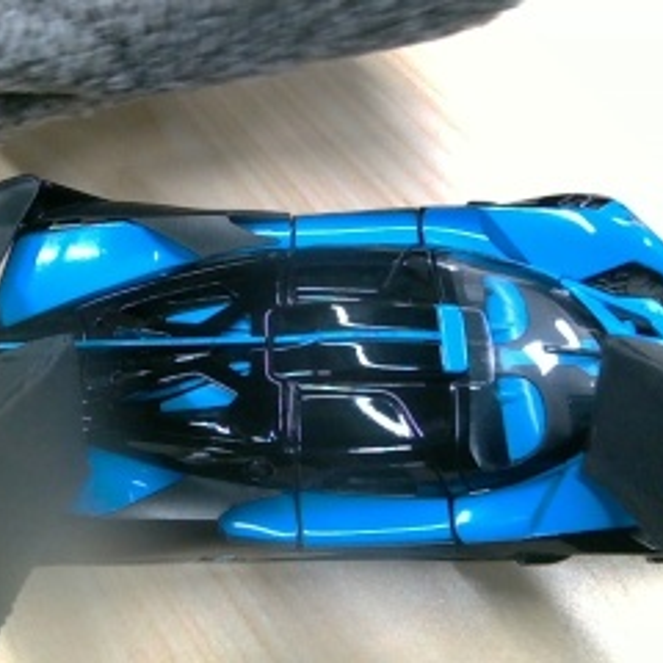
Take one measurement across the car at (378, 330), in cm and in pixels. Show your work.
Actual size ~ 6.2 cm
Endpoints: (374, 551), (381, 211)
Size in the image = sqrt((381 - 374)**2 + (551 - 211)**2) = 340 px
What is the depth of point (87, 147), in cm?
15.7
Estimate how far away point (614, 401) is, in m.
0.082
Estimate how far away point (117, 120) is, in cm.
16.0
